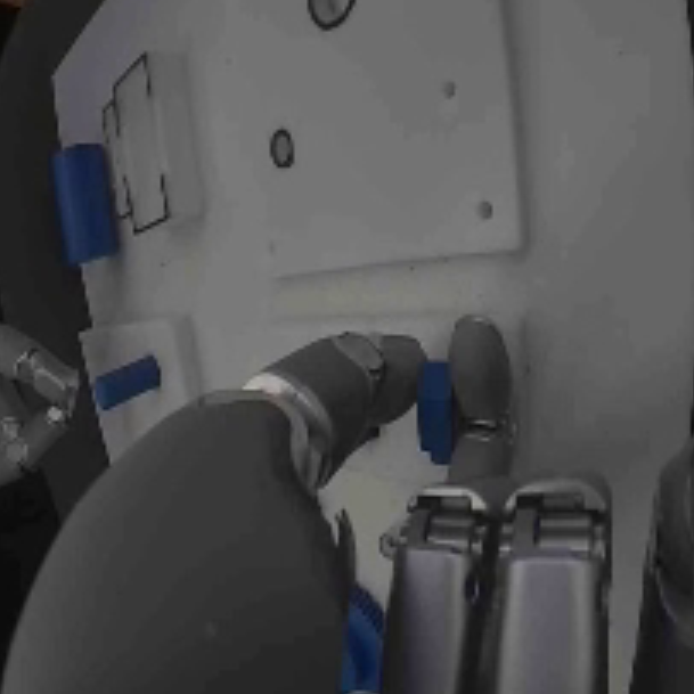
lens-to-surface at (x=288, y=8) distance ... 15.6cm.
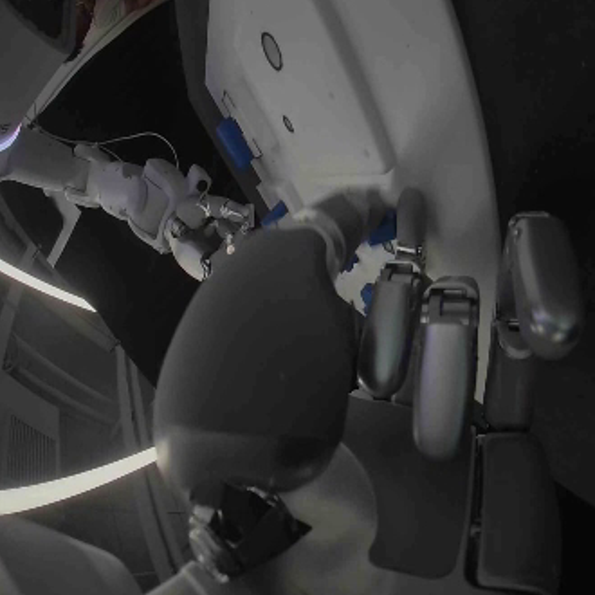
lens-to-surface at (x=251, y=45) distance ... 13.2cm.
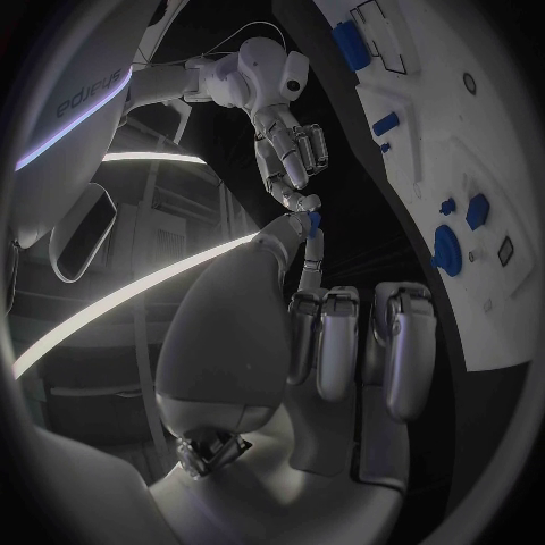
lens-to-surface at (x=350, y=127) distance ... 38.7cm.
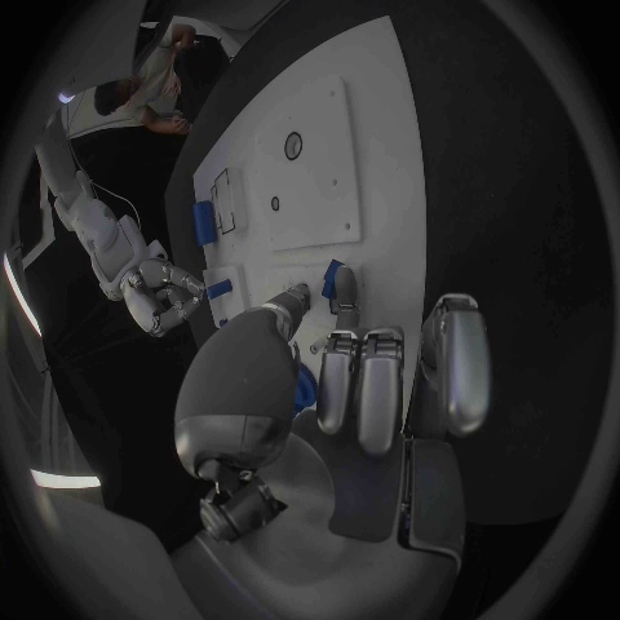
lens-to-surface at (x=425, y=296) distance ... 12.2cm.
